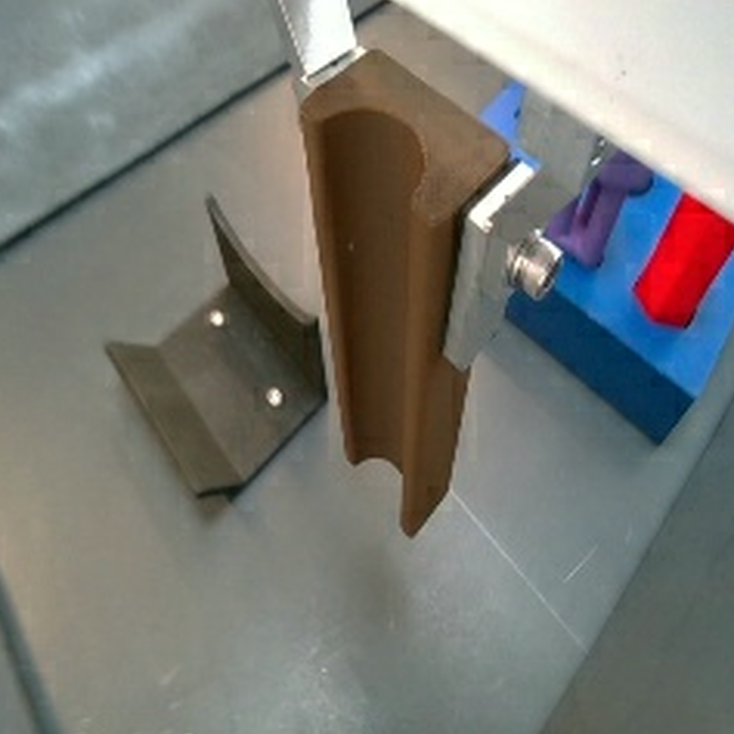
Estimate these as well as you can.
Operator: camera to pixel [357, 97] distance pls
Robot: Roughly 12.5 cm.
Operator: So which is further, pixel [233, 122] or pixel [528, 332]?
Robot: Pixel [233, 122].
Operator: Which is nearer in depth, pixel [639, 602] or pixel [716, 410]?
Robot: Pixel [639, 602].
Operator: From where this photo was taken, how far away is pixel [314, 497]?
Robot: Roughly 33.1 cm.
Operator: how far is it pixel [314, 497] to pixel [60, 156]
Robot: Roughly 34.7 cm.
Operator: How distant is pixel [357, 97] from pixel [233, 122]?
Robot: Roughly 42.8 cm.
